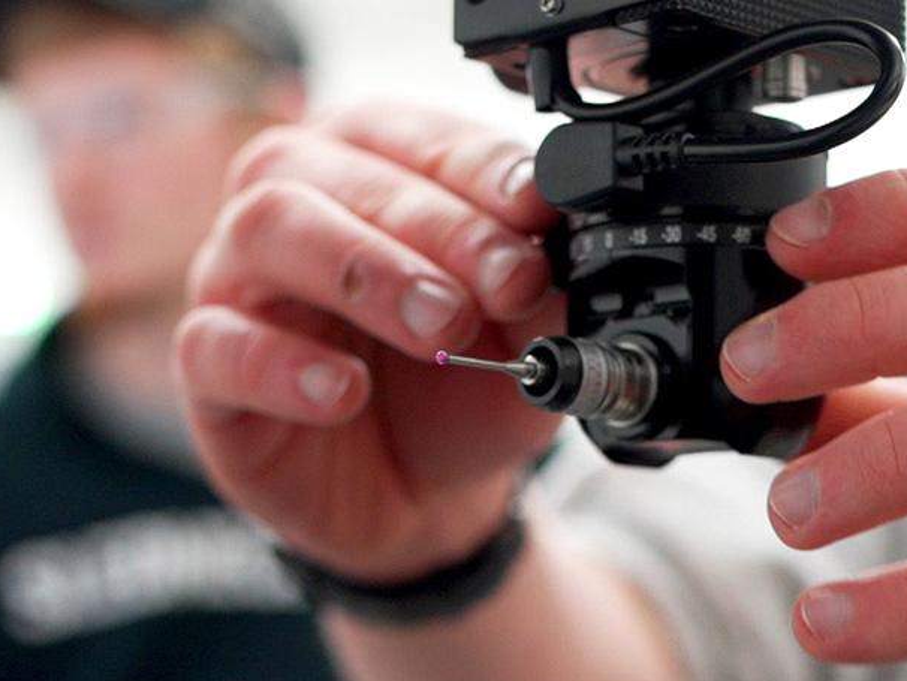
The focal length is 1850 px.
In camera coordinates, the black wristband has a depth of 17in.
